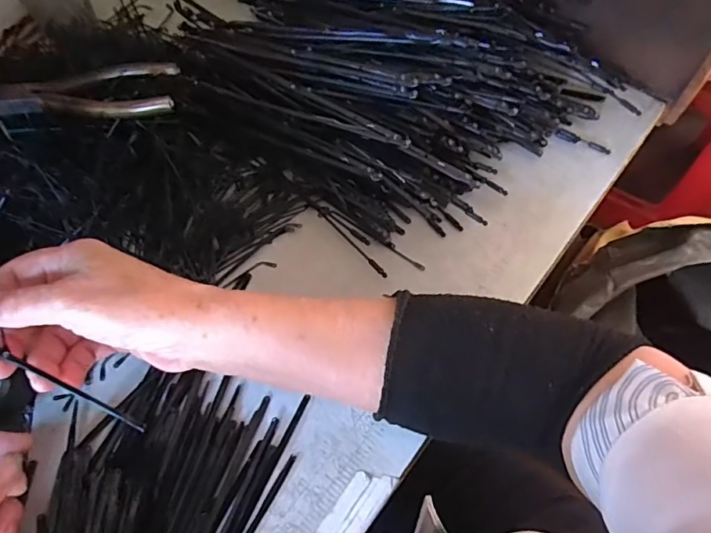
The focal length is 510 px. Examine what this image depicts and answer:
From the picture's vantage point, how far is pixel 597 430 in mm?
233

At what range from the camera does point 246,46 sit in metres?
0.402

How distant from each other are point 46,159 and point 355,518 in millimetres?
322

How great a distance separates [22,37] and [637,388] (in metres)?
0.577

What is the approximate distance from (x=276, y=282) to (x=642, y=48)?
12.92 inches

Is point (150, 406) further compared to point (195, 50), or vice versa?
point (195, 50)

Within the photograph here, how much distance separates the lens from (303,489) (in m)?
0.290

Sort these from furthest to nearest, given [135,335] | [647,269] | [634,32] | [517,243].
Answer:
[647,269], [634,32], [517,243], [135,335]

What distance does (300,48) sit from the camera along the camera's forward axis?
39.0 centimetres

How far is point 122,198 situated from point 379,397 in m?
0.240

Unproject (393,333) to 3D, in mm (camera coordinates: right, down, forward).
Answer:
(20, 35, 265)

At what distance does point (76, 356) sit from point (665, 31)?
0.456 meters

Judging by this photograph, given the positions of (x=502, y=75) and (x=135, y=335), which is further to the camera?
(x=502, y=75)

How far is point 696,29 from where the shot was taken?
371 mm

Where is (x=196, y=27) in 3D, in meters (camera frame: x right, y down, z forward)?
(-0.128, -0.192, 0.423)

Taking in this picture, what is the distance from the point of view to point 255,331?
0.861ft

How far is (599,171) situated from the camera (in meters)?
0.387

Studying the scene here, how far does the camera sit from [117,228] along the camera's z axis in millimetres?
366

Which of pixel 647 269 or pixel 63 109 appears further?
pixel 647 269

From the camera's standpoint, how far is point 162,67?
38.2 centimetres

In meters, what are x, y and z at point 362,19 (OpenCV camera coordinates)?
(0.005, -0.188, 0.403)

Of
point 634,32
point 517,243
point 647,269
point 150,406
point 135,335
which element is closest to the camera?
point 135,335

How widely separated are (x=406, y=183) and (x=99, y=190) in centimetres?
22.0
